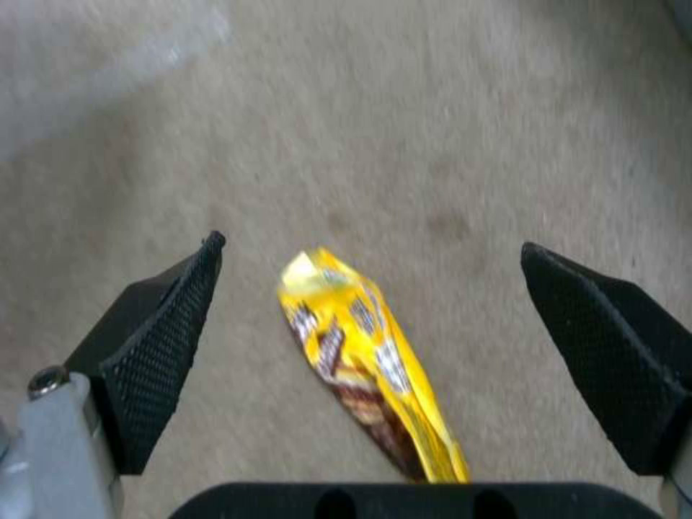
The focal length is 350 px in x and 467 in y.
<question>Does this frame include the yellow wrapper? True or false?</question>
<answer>True</answer>
